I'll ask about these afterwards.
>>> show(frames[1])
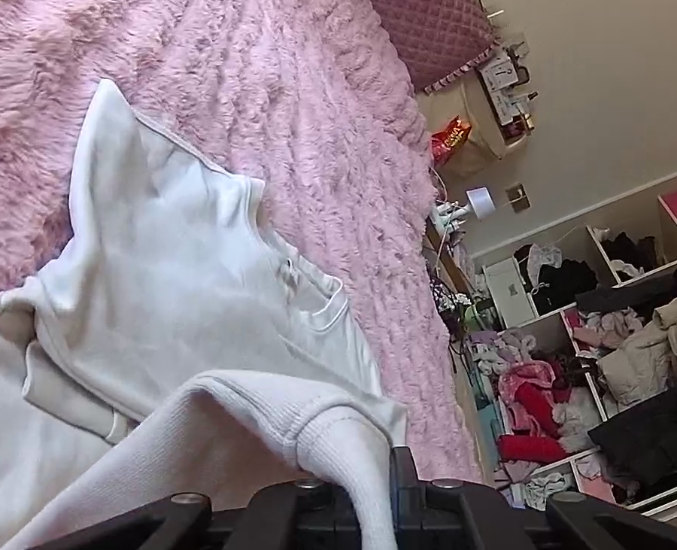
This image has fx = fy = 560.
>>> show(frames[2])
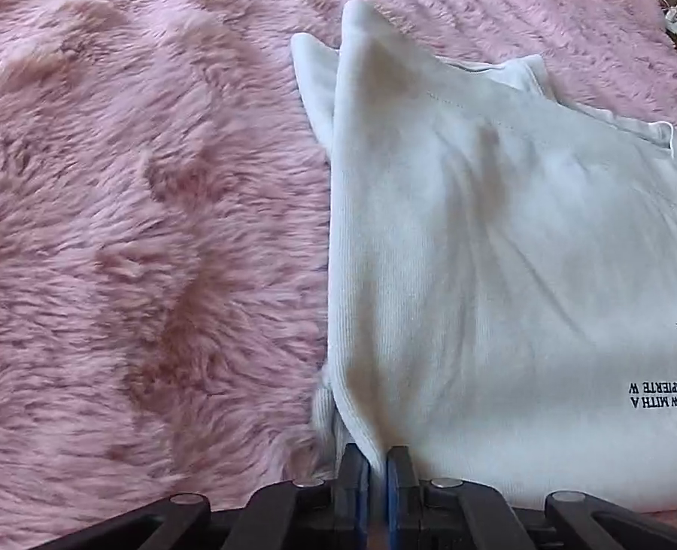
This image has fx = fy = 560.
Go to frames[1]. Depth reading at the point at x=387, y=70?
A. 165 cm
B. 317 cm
A

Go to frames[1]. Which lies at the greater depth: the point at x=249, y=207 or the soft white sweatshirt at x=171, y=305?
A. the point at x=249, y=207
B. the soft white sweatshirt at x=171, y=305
A

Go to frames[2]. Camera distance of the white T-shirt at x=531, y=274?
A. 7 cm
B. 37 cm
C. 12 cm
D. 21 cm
D

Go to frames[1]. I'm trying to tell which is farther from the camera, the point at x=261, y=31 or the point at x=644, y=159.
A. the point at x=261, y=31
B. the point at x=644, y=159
B

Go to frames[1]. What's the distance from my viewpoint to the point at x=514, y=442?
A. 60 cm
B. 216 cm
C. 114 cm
B

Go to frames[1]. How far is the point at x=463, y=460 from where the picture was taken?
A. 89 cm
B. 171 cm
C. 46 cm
A

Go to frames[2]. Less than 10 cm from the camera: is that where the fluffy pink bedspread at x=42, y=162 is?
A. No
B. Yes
A

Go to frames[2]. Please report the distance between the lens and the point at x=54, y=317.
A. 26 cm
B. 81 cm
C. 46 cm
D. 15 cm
D

